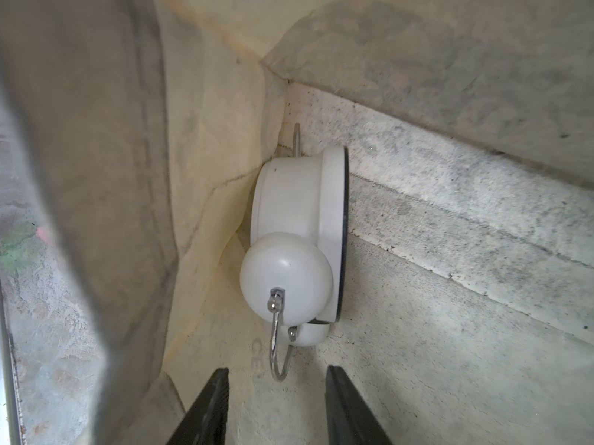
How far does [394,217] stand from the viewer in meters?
0.21

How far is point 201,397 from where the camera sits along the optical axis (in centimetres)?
7.3

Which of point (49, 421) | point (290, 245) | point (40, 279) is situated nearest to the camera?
point (290, 245)

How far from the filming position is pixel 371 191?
0.21 meters

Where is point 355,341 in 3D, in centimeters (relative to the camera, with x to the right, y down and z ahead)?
(4.6, 8.9, 20.0)

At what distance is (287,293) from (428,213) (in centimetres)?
13.6

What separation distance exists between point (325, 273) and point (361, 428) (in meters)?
0.08

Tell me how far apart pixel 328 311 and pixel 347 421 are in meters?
0.09

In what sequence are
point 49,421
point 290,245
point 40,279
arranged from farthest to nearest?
point 40,279, point 49,421, point 290,245

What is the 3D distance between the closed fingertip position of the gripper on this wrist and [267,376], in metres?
0.12

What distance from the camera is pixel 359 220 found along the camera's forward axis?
22.0 cm

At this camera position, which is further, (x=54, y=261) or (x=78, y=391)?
(x=54, y=261)

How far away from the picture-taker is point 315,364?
0.20 m

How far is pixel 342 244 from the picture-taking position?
0.474 feet

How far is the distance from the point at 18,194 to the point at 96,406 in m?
0.22

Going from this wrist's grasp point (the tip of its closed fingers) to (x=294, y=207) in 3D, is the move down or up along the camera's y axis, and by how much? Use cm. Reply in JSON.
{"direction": "up", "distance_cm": 6.2}

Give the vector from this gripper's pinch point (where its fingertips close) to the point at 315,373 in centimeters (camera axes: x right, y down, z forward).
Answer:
(2.0, 6.0, 10.7)

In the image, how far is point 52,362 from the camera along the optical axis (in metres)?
0.18

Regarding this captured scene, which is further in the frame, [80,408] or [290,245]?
[80,408]

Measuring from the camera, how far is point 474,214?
19.6 cm

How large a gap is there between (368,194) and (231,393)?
185 mm

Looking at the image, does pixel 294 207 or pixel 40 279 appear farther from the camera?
pixel 40 279

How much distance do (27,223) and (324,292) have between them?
0.974ft

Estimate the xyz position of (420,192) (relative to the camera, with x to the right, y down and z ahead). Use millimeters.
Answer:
(96, -22, 204)

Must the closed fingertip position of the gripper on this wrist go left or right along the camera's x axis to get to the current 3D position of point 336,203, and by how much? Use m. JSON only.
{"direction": "right", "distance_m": 0.028}

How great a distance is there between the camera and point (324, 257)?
0.467ft

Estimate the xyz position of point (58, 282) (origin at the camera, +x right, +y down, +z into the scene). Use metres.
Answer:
(-0.213, 0.050, 0.206)
